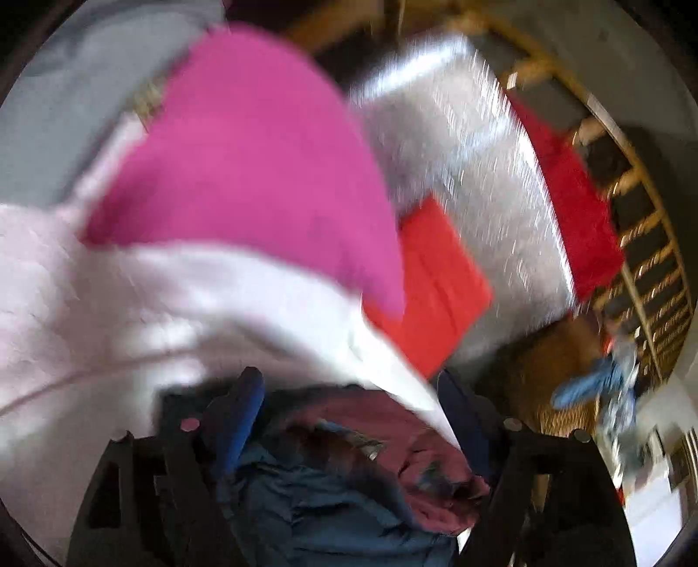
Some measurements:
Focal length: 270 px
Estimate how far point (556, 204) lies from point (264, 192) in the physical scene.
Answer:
88.2 centimeters
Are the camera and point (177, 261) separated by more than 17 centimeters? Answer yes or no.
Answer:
yes
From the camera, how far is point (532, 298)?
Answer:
80.6 centimeters
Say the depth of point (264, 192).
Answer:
16.9 centimeters
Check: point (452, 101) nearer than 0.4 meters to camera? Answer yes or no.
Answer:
no
